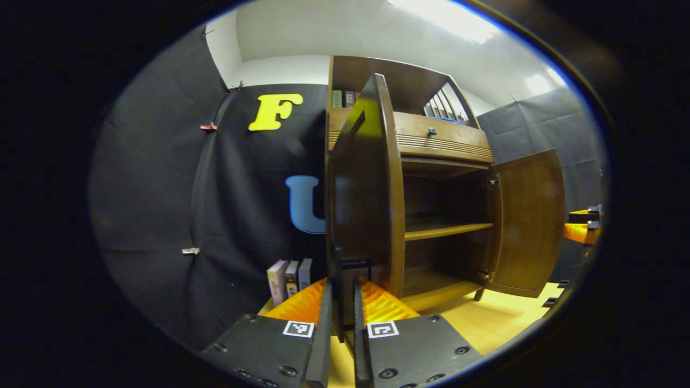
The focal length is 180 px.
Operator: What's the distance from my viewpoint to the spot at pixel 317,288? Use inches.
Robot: 4.4 inches.
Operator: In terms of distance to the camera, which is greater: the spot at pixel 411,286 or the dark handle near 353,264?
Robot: The spot at pixel 411,286.
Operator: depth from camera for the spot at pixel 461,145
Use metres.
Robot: 0.421 metres.
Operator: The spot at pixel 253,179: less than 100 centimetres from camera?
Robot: Yep.
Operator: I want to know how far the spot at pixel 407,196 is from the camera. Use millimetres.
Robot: 744 millimetres.
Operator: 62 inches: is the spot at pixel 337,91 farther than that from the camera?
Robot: Nope.
